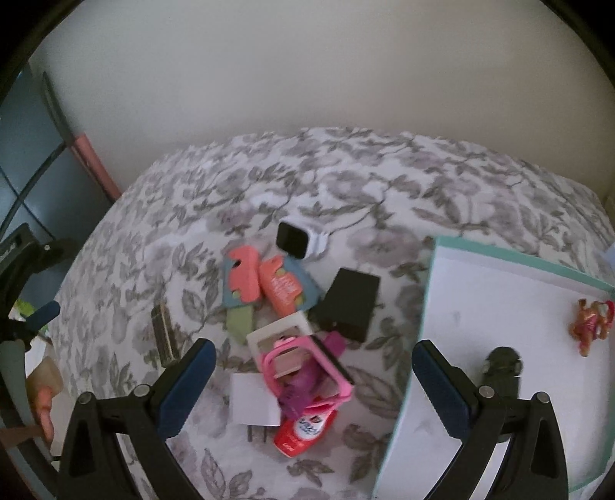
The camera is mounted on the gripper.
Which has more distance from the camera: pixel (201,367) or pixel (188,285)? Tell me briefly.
Between pixel (188,285) and pixel (201,367), the object deeper in the scene is pixel (188,285).

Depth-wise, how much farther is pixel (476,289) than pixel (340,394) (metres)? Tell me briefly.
The range offset of pixel (476,289) beyond pixel (340,394) is 0.048 m.

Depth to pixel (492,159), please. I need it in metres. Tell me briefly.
The camera sees pixel (492,159) at a depth of 0.283 m.

